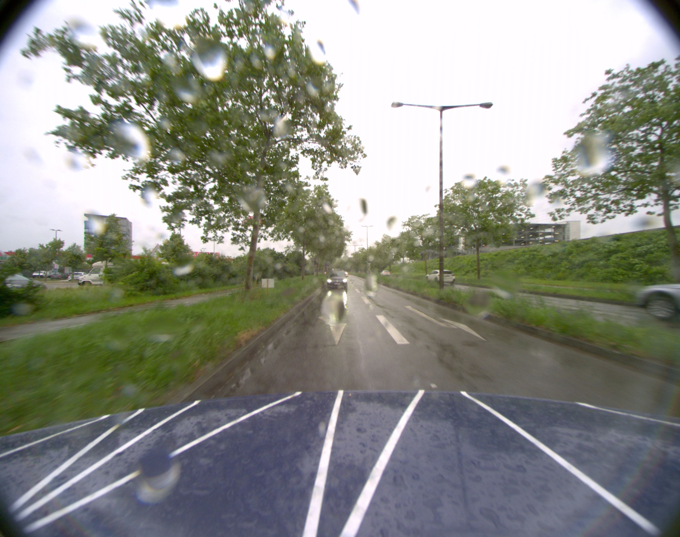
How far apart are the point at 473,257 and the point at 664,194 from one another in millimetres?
50579

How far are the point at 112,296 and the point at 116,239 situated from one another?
10.5 meters

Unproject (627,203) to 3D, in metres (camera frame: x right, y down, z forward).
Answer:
(15.81, -3.75, 13.18)

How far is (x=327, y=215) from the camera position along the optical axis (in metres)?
23.3

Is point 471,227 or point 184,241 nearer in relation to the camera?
point 471,227

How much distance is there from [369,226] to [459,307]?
39602mm

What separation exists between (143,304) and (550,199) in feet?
78.8

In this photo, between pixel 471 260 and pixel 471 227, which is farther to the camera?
pixel 471 260

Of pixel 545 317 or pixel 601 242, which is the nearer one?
pixel 545 317

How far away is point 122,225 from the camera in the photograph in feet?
65.6

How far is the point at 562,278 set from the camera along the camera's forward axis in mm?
26724

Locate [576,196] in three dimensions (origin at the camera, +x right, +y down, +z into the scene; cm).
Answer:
(1339, -426, 1359)

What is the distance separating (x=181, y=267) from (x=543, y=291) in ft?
82.8

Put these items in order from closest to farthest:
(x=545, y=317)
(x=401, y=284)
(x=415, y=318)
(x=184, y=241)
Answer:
(x=545, y=317)
(x=415, y=318)
(x=401, y=284)
(x=184, y=241)

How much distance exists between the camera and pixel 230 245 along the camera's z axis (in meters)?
11.7

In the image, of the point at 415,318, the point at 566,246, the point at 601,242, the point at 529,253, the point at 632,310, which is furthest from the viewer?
the point at 529,253

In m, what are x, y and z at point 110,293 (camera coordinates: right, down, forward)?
(-11.80, 1.11, 12.19)

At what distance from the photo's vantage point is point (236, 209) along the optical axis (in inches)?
251

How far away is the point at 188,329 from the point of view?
15.3ft

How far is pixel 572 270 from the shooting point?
27643mm

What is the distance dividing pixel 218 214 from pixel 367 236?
122 ft

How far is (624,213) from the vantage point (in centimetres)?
1273

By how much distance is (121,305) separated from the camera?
1077 cm
